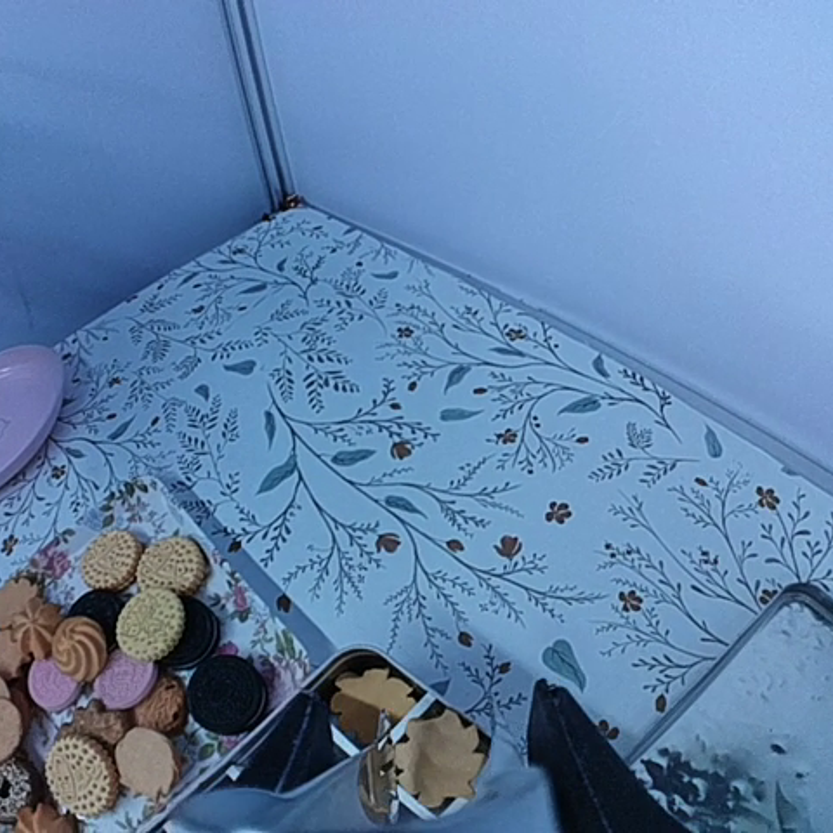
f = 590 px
Is the tan round cookie at [172, 564] leftward or rightward of the gripper? left
Is the floral tray at [141, 507] leftward or rightward of the gripper? left
Distance the end effector must still advance to draw level with the leaf-shaped cookie at [439, 762]? I need it in cm. 8.0 centimeters
